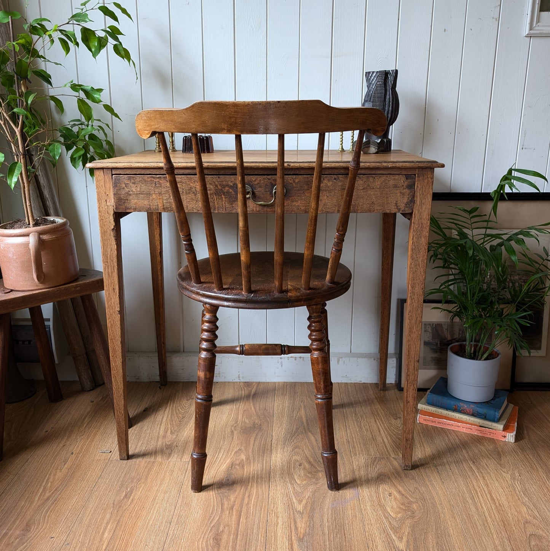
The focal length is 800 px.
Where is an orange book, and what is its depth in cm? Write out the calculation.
Pixel: (471, 426)
Edges: (416, 419), (515, 431)
Size in pixels = √((515 - 416)² + (431 - 419)²) = 100 px
Actual size ≈ 22.9 cm
Depth = focal length × actual size / size in pixels = 800 × 22.9 / 100 = 183.2 cm
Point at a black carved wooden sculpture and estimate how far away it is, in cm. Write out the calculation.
Pixel: (383, 103)
Edges: (376, 152), (383, 71)
Size in pixels = √((383 - 376)² + (152 - 71)²) = 81 px
Actual size ≈ 18.5 cm
Depth = focal length × actual size / size in pixels = 800 × 18.5 / 81 = 182.7 cm
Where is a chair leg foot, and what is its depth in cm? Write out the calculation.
Pixel: (204, 395)
Edges: (196, 491), (211, 305)
Size in pixels = √((211 - 196)² + (491 - 305)²) = 187 px
Actual size ≈ 37.1 cm
Depth = focal length × actual size / size in pixels = 800 × 37.1 / 187 = 158.7 cm
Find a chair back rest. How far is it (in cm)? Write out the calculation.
Pixel: (261, 124)
Edges: (164, 168), (357, 170)
Size in pixels = √((357 - 164)² + (170 - 168)²) = 193 px
Actual size ≈ 34.6 cm
Depth = focal length × actual size / size in pixels = 800 × 34.6 / 193 = 143.4 cm
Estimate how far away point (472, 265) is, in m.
1.812
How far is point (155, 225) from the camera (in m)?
1.957
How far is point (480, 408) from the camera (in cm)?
184.5
